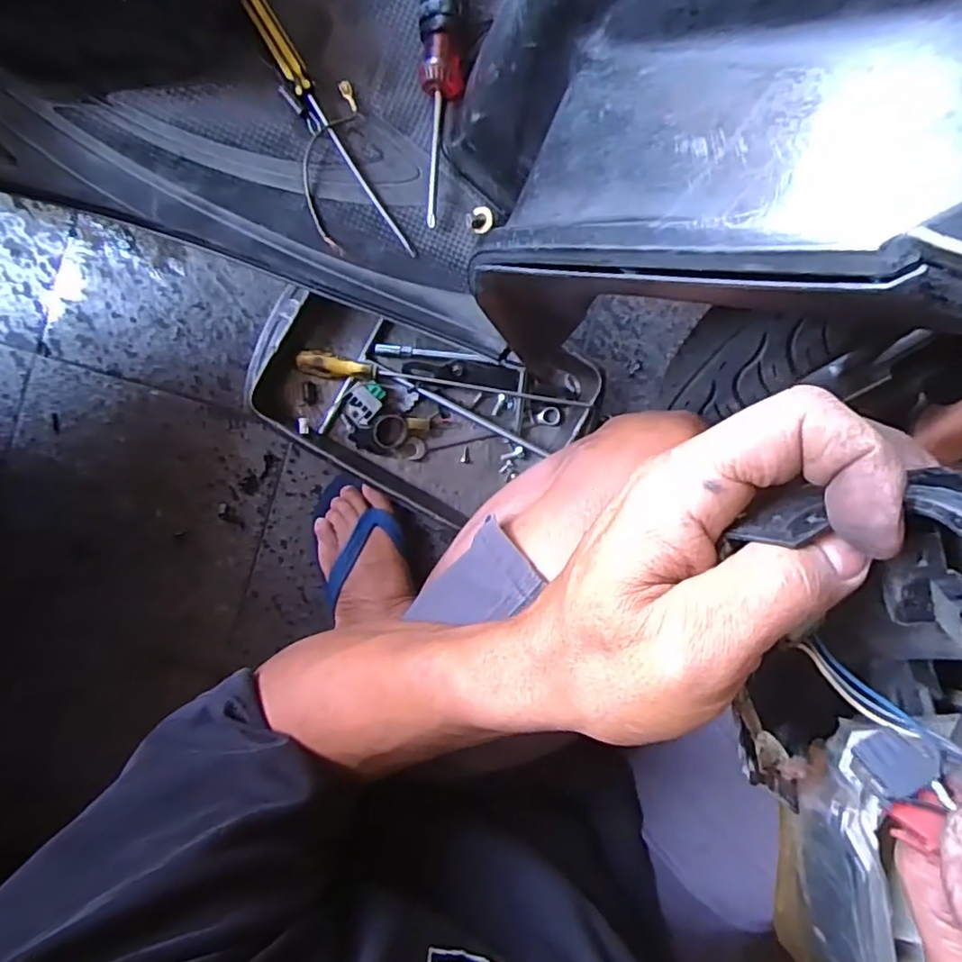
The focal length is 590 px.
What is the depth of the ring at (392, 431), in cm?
68.1
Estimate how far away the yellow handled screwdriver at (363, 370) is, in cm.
67.8
